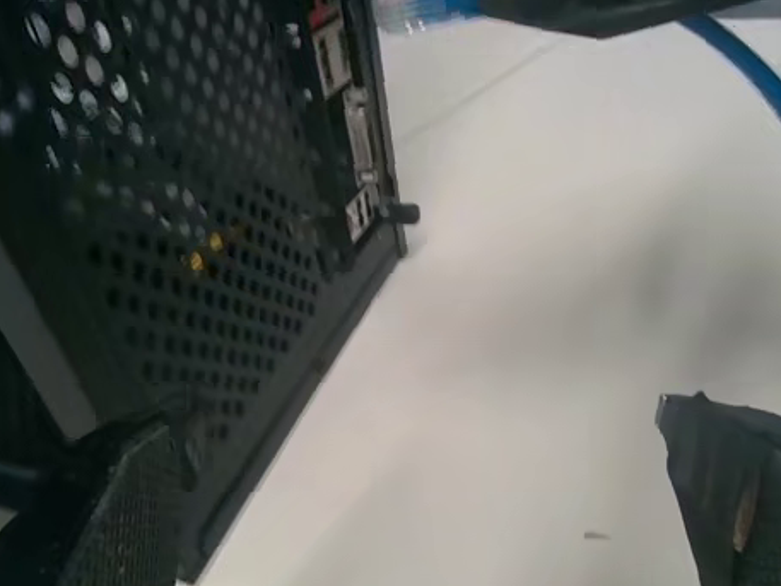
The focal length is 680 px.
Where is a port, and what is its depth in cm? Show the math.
Location: (330, 40)
Endpoints: (327, 26), (339, 90)
Size in pixels = sqrt((339 - 327)^2 + (90 - 26)^2) = 65 px
Actual size: about 2.1 cm
Depth = focal length * actual size / size in pixels = 680 * 2.1 / 65 = 22.0 cm
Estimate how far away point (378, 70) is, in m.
0.263
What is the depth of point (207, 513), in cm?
19.8
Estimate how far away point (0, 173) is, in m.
0.124
